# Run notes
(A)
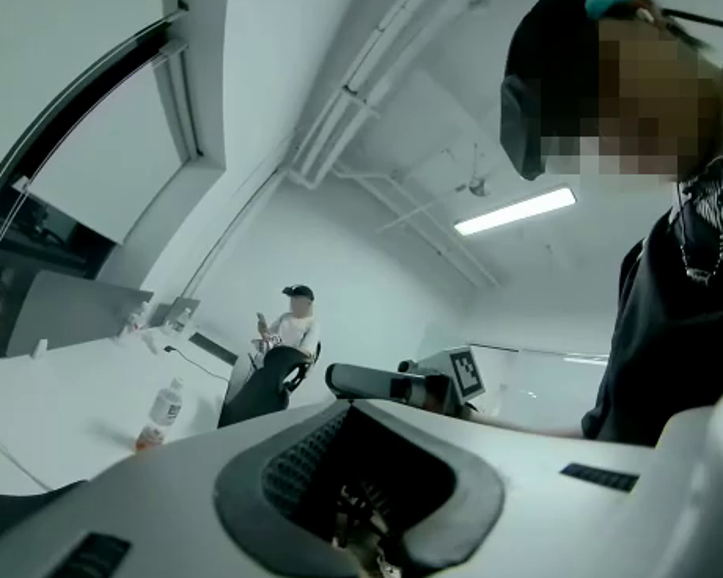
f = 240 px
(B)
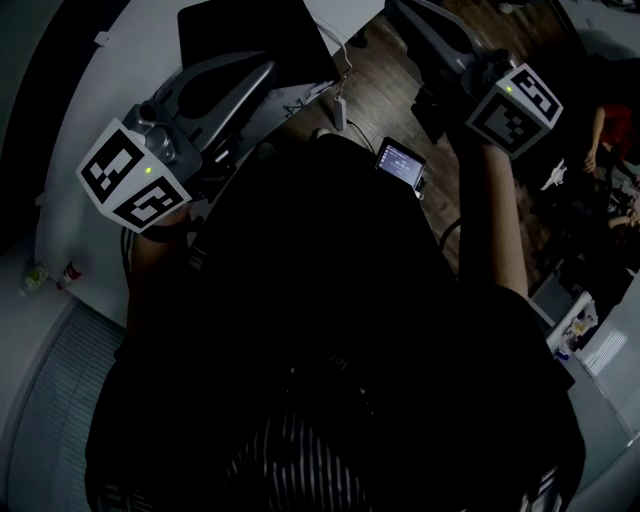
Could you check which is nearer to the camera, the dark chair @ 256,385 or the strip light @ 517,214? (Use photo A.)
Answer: dark chair
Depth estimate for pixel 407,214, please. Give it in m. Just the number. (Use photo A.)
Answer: 2.84
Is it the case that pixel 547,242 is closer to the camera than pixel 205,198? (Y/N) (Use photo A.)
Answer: N
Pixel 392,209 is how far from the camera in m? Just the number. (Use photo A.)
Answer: 3.04
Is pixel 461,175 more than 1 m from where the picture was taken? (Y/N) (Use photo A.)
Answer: Y
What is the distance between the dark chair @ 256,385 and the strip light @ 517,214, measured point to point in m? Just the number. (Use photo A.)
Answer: 2.28
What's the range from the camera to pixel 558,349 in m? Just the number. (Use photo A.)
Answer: 2.57
